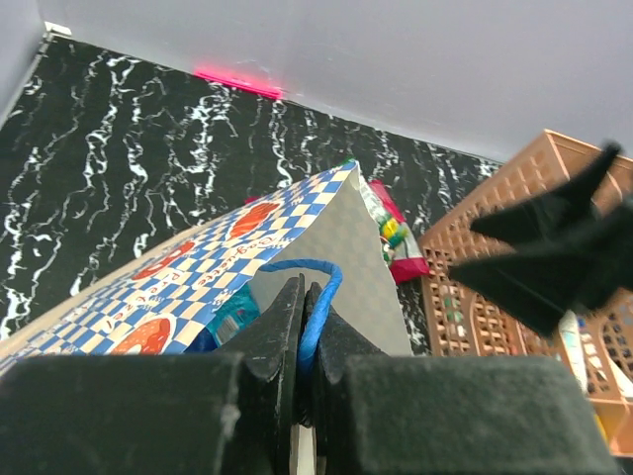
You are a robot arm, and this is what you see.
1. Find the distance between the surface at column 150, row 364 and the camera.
The camera sees the surface at column 150, row 364 at a depth of 1.3 in.
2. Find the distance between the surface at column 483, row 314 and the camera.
The camera sees the surface at column 483, row 314 at a depth of 23.4 in.
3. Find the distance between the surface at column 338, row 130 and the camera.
The camera sees the surface at column 338, row 130 at a depth of 29.1 in.
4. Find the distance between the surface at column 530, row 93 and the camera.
The camera sees the surface at column 530, row 93 at a depth of 29.3 in.
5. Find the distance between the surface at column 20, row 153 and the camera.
The camera sees the surface at column 20, row 153 at a depth of 19.5 in.
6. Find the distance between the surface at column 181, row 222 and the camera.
The camera sees the surface at column 181, row 222 at a depth of 20.9 in.
